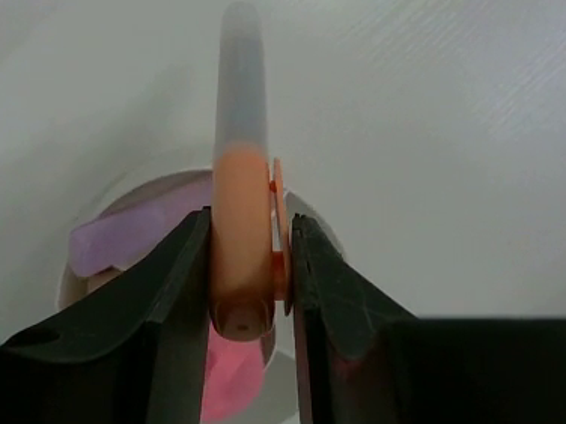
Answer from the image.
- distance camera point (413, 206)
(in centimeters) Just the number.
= 39.4
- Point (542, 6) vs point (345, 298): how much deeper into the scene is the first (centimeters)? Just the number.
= 27.4
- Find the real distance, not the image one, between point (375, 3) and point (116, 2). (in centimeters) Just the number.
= 15.6
